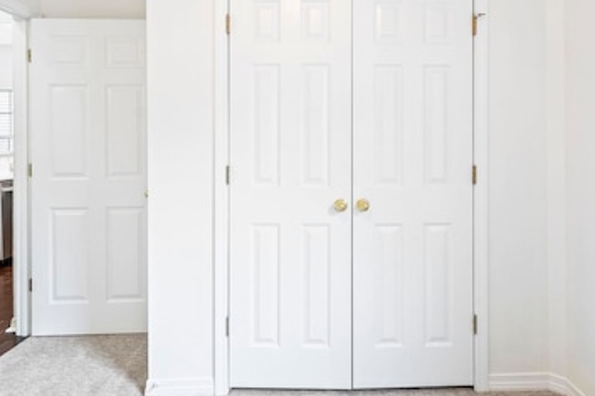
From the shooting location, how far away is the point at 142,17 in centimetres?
326

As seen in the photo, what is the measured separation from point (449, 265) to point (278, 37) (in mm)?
1415

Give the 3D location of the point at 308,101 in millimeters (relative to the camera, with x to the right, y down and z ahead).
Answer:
(56, -480, 2434)

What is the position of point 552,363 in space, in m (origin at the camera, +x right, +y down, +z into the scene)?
(1.27, 0.82, 2.55)

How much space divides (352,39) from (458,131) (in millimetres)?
697

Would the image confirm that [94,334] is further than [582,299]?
Yes

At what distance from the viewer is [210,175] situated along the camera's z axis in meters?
2.48

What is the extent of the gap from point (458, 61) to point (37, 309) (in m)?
2.97

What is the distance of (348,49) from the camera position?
2.38 meters

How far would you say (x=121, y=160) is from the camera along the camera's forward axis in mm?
3277

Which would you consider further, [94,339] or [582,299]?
[94,339]

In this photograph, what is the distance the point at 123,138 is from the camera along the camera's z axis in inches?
128

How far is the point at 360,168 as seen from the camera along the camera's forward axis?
2465mm

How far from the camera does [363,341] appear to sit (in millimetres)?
2562

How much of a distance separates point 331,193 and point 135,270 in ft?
5.19

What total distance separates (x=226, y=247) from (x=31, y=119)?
5.54 ft

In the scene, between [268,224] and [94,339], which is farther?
[94,339]

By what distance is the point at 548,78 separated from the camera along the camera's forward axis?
94.0 inches

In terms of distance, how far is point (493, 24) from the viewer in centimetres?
236

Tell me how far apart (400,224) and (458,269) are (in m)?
0.37

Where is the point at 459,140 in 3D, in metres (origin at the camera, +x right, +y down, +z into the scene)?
(0.81, -0.29, 2.44)
